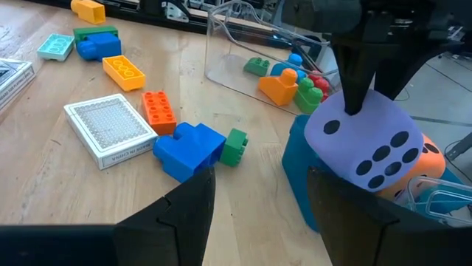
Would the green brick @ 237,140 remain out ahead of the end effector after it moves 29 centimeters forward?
No
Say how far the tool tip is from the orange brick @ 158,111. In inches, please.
8.9
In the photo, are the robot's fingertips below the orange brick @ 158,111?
Yes
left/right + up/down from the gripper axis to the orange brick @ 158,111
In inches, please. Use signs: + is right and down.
[-4.4, 0.9]
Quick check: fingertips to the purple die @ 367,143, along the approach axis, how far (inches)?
3.8
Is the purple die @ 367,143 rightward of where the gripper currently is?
Yes
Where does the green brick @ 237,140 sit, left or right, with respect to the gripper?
left
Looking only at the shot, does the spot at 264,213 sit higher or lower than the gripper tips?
Lower
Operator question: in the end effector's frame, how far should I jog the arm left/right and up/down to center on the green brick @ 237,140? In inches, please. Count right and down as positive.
[-0.4, 1.9]
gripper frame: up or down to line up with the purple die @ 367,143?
down
